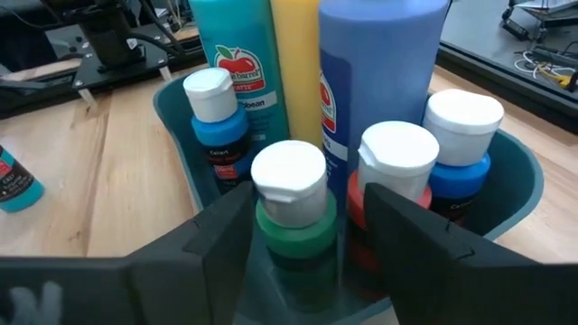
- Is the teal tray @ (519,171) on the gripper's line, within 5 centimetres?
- No
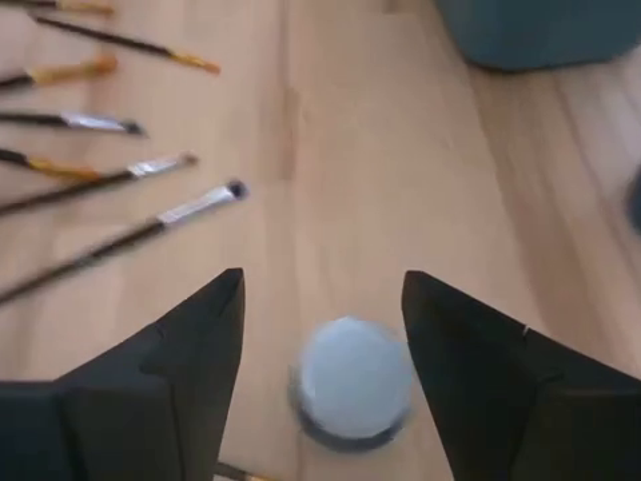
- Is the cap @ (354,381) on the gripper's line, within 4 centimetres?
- No
